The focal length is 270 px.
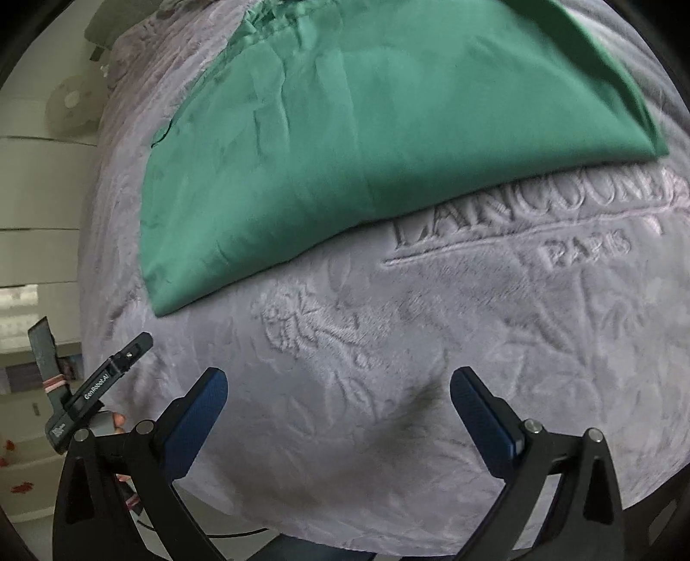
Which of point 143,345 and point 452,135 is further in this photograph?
point 143,345

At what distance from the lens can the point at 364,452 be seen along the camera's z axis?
141 mm

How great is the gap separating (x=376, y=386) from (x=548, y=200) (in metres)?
0.147

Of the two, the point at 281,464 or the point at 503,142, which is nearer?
the point at 503,142

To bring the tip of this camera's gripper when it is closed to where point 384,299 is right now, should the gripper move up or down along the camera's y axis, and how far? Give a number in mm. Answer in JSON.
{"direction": "up", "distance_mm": 31}

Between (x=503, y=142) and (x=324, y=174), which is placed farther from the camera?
(x=324, y=174)

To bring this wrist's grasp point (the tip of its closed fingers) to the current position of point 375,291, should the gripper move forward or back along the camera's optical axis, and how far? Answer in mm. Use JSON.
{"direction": "forward", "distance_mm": 26}

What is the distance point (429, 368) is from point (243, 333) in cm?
14.6

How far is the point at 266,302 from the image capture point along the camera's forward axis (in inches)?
7.63

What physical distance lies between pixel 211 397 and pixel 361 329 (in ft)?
0.303

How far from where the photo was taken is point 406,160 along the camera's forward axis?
11.0 centimetres

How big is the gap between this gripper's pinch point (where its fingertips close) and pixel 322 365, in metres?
0.036

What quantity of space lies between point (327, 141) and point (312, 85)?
5.2 cm

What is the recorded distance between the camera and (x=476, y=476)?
4.24 inches

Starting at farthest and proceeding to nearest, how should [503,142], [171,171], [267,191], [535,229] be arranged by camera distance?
[171,171] → [267,191] → [535,229] → [503,142]

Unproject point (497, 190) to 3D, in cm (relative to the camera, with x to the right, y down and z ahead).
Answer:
(8.7, -5.5, 11.8)

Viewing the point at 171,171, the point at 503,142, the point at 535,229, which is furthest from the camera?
the point at 171,171

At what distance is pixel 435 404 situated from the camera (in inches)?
4.93

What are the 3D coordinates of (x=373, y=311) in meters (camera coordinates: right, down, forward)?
(0.020, 0.012, 0.153)

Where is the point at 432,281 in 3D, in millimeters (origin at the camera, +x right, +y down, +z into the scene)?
(52, -5, 141)

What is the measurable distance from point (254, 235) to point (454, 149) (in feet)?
0.419

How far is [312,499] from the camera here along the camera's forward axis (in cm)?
16.7

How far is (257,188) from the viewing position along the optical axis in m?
0.153

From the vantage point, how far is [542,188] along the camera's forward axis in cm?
10.6

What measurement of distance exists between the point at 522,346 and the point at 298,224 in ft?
0.464

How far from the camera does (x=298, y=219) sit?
146 millimetres

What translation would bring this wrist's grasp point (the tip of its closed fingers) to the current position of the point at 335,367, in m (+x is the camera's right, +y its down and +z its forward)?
(-0.003, 0.011, 0.027)
